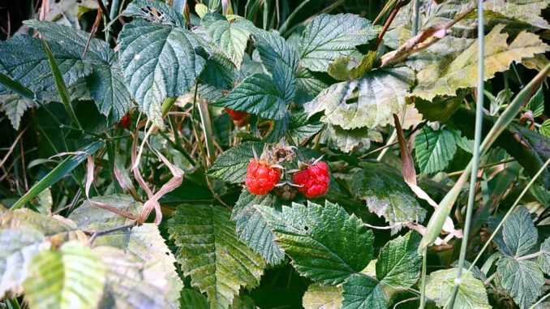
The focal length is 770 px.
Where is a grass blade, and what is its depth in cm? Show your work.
Position in the image: (58, 173)
Endpoints: (10, 208), (101, 141)
Apparent size = √((101 - 10)² + (208 - 141)²) = 113 px
Actual size ≈ 6.0 cm
Distance = focal length × actual size / apparent size = 770 × 6.0 / 113 = 40.9 cm
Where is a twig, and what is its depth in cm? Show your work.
Position in the image: (109, 231)
Endpoints: (88, 240), (135, 222)
Apparent size = √((135 - 88)² + (240 - 222)²) = 50 px
Actual size ≈ 2.4 cm
Distance = focal length × actual size / apparent size = 770 × 2.4 / 50 = 37.0 cm
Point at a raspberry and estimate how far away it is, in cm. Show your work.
Position in the image: (313, 180)
Endpoints: (298, 190), (328, 169)
Apparent size = √((328 - 298)² + (190 - 169)²) = 37 px
Actual size ≈ 1.9 cm
Distance = focal length × actual size / apparent size = 770 × 1.9 / 37 = 39.5 cm
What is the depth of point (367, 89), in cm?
43.0
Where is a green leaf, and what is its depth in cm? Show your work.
Position in the image: (321, 240)
Endpoints: (256, 208), (369, 261)
Apparent size = √((369 - 256)² + (261 - 208)²) = 125 px
Actual size ≈ 6.4 cm
Distance = focal length × actual size / apparent size = 770 × 6.4 / 125 = 39.4 cm
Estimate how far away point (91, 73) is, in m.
0.43
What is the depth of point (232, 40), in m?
0.41
